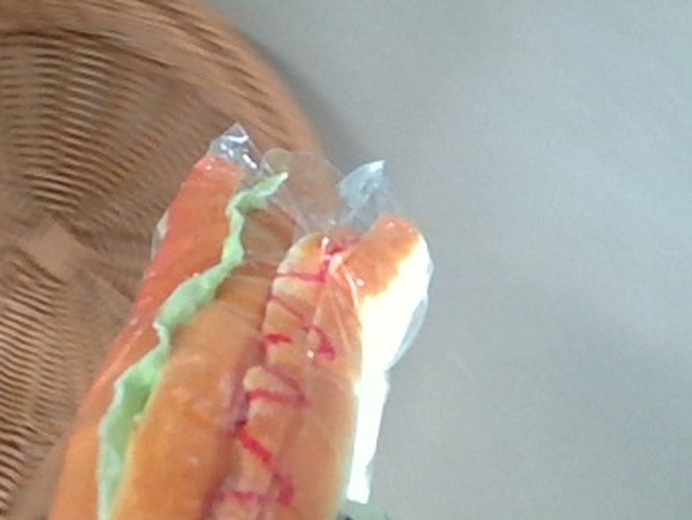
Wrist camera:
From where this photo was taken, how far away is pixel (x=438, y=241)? Roughly 39.3 cm from the viewpoint.
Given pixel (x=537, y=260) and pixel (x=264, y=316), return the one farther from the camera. It would be pixel (x=537, y=260).
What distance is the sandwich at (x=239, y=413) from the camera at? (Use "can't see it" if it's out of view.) 11.0 cm.
